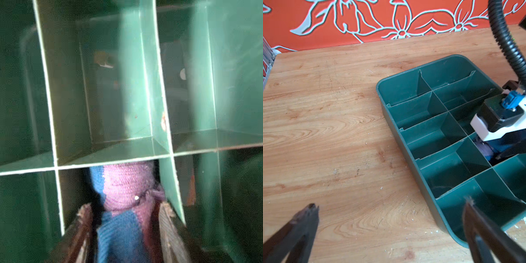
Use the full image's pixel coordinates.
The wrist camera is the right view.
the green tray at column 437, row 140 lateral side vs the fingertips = Right
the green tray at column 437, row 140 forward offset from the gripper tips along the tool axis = 0.226 m
